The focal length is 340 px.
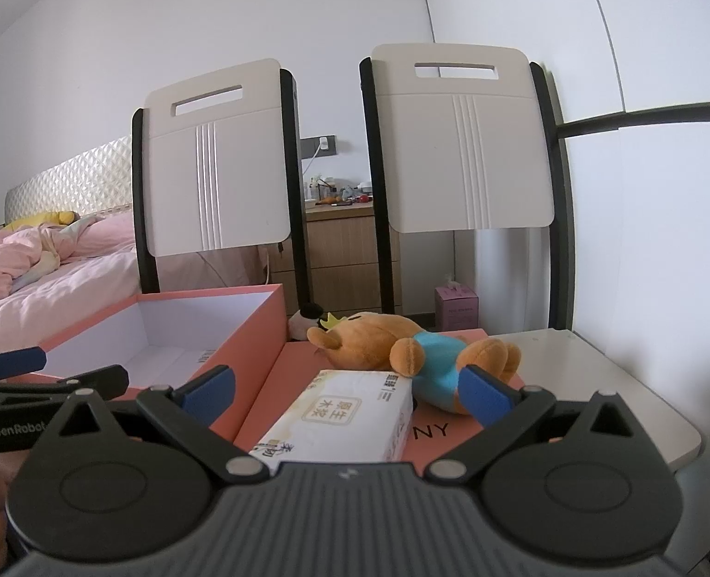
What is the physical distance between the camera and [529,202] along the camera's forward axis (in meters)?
0.515

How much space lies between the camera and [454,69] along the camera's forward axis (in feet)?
1.679

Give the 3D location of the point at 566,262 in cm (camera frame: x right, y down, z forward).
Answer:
(37.3, -4.6, 52.3)

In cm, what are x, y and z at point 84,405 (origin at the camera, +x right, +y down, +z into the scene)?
(-7.0, 3.0, 6.5)

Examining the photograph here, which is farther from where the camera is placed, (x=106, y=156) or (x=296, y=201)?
(x=106, y=156)

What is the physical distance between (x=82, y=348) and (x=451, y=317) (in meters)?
1.109

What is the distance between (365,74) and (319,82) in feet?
3.069

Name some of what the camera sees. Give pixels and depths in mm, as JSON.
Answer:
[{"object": "white tissue pack", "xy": [341, 417], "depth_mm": 226}, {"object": "wooden nightstand", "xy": [341, 260], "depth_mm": 1033}, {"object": "orange plush toy", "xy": [401, 352], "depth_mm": 281}, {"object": "small pink box", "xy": [456, 306], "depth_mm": 1193}, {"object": "pink lid", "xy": [447, 433], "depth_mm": 280}]

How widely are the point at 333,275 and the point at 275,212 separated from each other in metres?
0.510

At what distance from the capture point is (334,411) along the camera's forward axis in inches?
9.20

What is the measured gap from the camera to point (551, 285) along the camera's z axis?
0.556 metres

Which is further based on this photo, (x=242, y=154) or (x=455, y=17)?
(x=455, y=17)

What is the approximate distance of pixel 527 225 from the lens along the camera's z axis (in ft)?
1.708

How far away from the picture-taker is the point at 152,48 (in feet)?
3.864

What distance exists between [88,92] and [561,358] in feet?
7.394

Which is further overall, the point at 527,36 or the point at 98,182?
the point at 98,182

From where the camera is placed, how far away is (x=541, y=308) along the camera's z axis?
68.5cm

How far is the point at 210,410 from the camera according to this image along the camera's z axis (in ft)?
0.354
